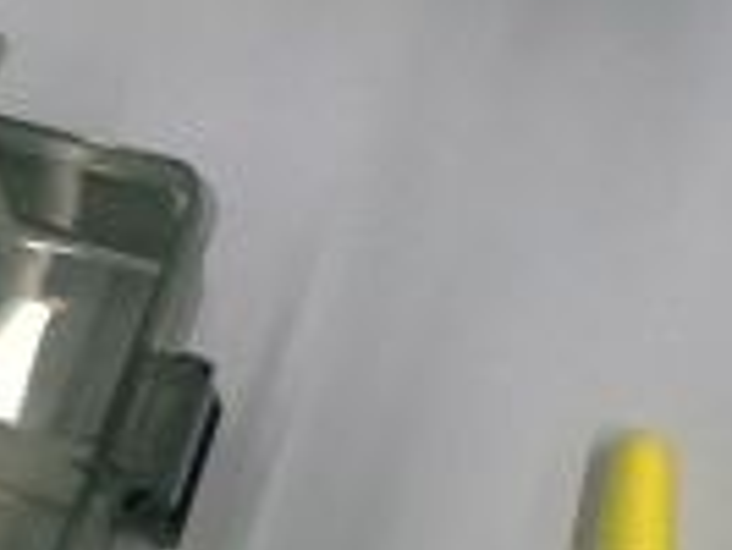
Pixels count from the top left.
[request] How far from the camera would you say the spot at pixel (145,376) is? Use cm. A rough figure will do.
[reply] Looks like 18 centimeters.
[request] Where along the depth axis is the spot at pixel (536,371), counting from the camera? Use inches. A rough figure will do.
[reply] Roughly 9 inches.
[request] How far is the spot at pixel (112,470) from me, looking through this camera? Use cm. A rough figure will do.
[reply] Looks like 17 centimeters.
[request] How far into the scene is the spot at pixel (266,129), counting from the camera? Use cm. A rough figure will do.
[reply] 24 centimeters, roughly.
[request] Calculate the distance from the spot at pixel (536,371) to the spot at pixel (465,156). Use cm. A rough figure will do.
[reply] Around 5 centimeters.
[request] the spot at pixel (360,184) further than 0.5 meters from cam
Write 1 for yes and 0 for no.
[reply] 0
